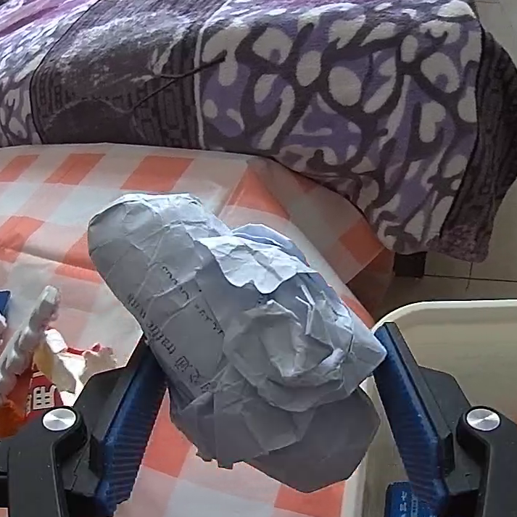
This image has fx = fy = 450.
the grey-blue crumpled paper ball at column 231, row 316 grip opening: 0.04 m
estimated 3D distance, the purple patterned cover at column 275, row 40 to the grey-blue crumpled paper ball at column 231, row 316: 0.37 m
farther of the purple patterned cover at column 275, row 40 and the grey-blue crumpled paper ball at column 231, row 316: The purple patterned cover
